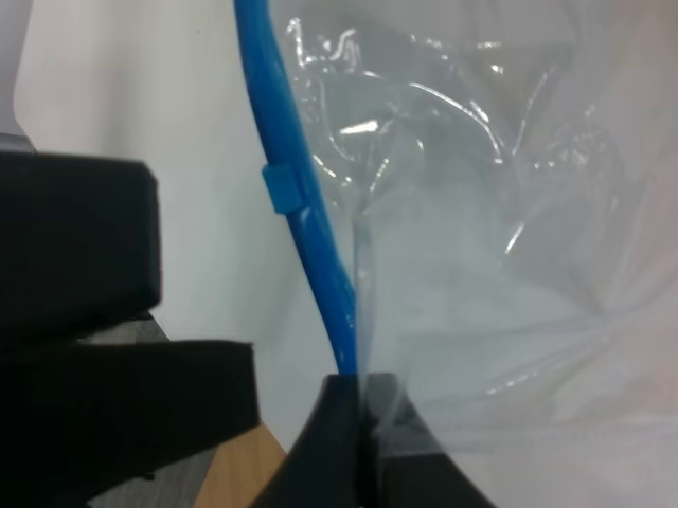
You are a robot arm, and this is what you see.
Between the surface at [257, 282] and the surface at [491, 218], the greater distance from the camera belongs to the surface at [257, 282].
The surface at [225, 40] sits deeper in the scene than the surface at [430, 219], by 10 cm.
Going straight from the surface at [430, 219] to the surface at [257, 282] covers 12 cm.
The estimated depth of the surface at [583, 265] from the camera is 24 cm.
distance from the surface at [491, 218] to the surface at [225, 40] is roughly 21 cm
